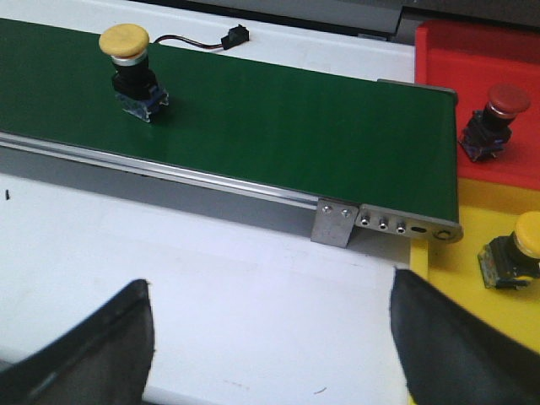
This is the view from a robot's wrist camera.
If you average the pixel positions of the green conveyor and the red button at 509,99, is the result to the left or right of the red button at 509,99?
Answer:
left
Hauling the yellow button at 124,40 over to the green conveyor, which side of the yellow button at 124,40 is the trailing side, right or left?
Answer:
left
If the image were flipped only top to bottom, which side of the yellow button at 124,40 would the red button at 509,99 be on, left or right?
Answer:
right
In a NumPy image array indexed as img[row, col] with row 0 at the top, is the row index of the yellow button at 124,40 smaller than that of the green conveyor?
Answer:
yes
